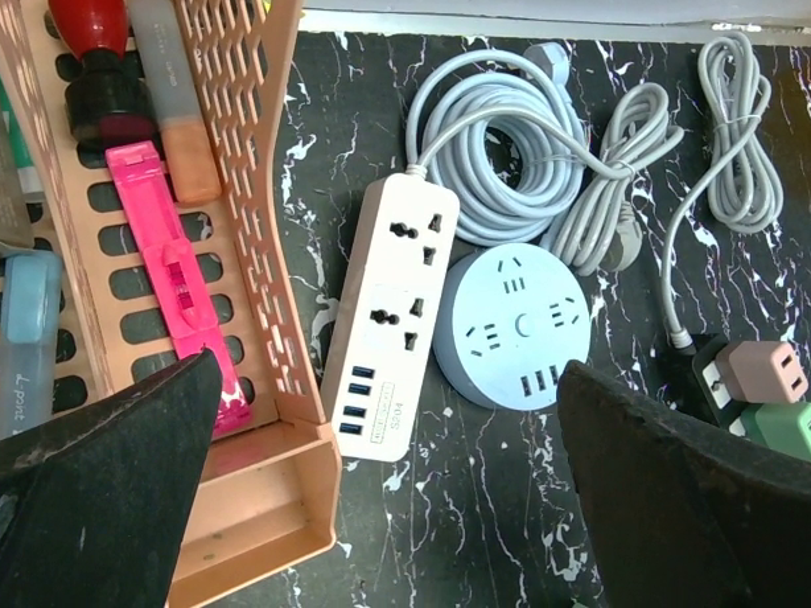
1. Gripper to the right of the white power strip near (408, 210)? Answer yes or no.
no
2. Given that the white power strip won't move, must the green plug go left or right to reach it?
left
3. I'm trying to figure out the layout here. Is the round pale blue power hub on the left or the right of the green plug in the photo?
left
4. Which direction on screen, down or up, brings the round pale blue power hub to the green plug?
down
